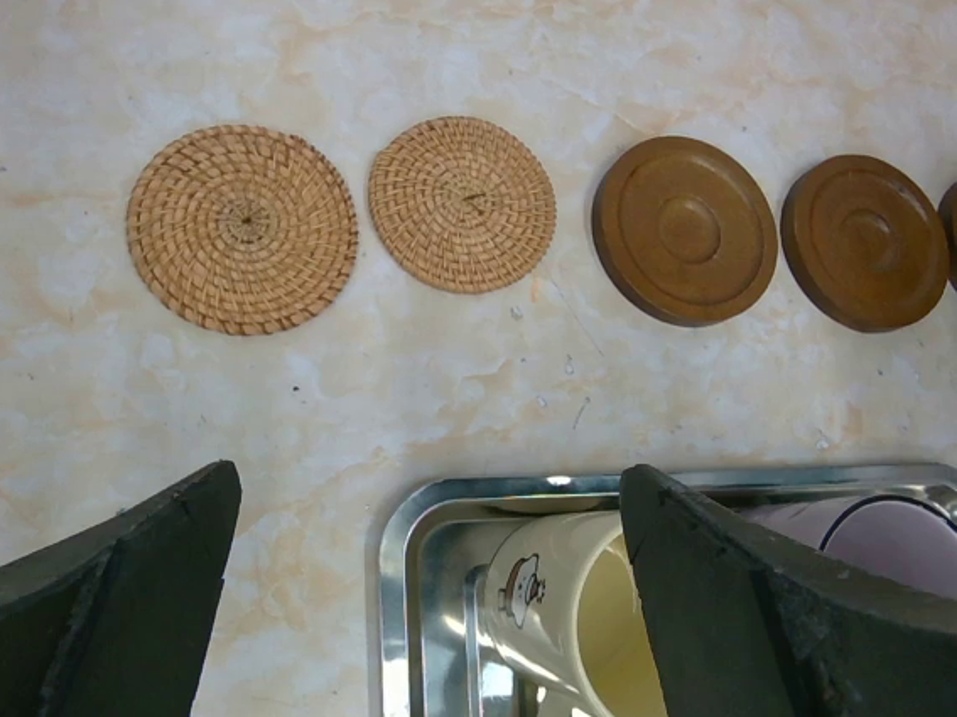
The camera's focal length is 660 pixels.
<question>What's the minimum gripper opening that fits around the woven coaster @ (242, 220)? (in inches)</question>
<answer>4.2 in.</answer>
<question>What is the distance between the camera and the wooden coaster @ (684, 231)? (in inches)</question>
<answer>14.3 in.</answer>
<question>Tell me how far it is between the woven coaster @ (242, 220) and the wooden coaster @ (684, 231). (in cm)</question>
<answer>23.6 cm.</answer>
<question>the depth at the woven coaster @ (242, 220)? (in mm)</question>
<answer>314 mm.</answer>
